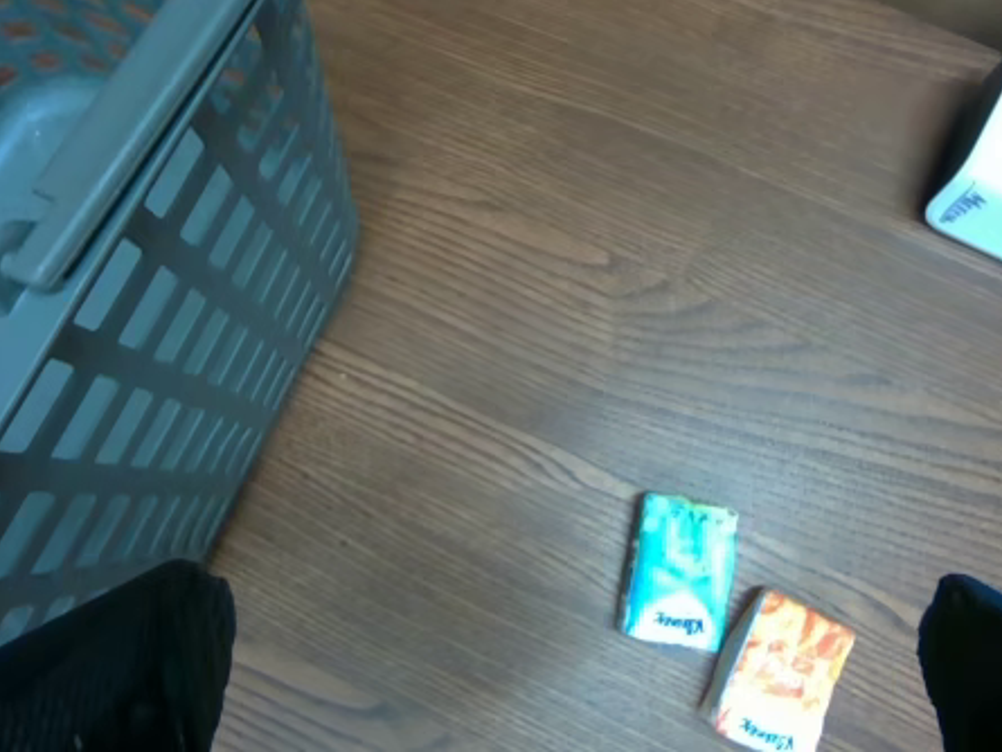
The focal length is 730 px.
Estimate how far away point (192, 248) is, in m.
0.229
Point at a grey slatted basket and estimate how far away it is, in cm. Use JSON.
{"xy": [104, 219], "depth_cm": 16.2}
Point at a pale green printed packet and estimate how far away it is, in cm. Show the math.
Position in the image: (685, 545)
Opposite edges: (669, 642), (690, 501)
Apparent span = √((690 − 669)² + (642 − 501)²) = 143 px
Physical span ≈ 7.3 cm
Depth = focal length × physical span / apparent span = 730 × 7.3 / 143 = 37.3 cm
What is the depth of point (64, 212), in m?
0.153
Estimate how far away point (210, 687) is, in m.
0.095
